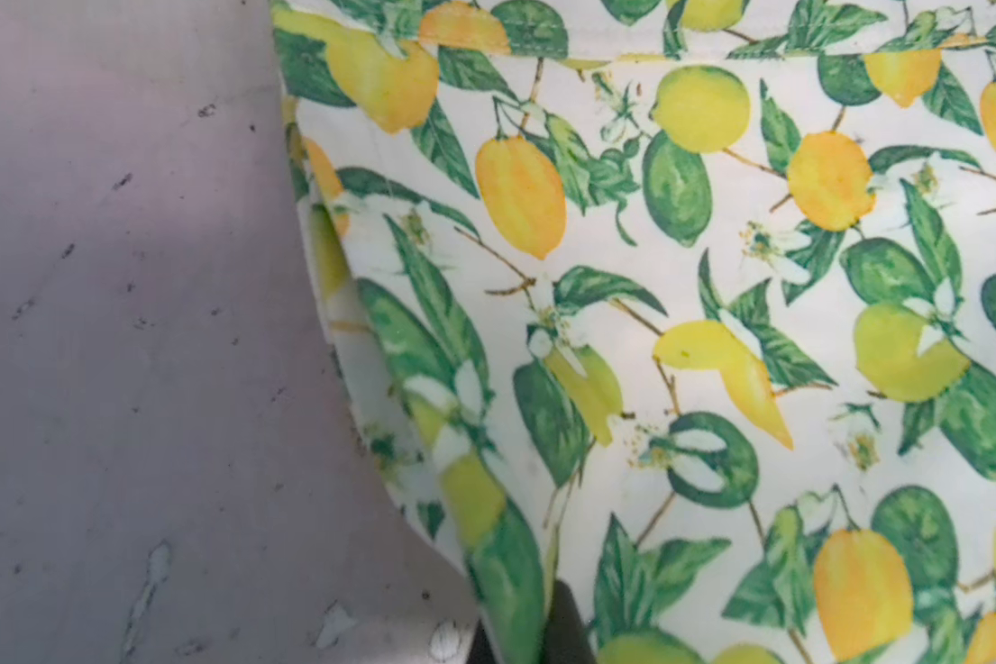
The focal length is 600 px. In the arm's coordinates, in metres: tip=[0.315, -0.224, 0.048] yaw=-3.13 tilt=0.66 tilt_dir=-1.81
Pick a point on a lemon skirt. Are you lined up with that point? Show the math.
Lemon skirt: pixel (845, 25)
Going straight down, the gripper lands at: (483, 529)
Offset right in the picture ≈ 0.087 m
Offset up in the picture ≈ 0.110 m
Picture right, in the arm's axes = (cos(yaw), sin(yaw)) = (cos(-3.13), sin(-3.13)) = (-1.000, -0.012)
Picture up, in the arm's axes = (-sin(yaw), cos(yaw)) = (0.012, -1.000)
Move = offset right × picture right + offset up × picture up = 0.087 × (-1.000, -0.012) + 0.110 × (0.012, -1.000) = (-0.086, -0.111) m
New position = tip + move = (0.315, -0.224) + (-0.086, -0.111) = (0.229, -0.335) m
Length of the move = √((-0.086)² + (-0.111)²) = 0.140 m
Lined up (within 0.02 m)? 0.140 ≥ 0.02, so no
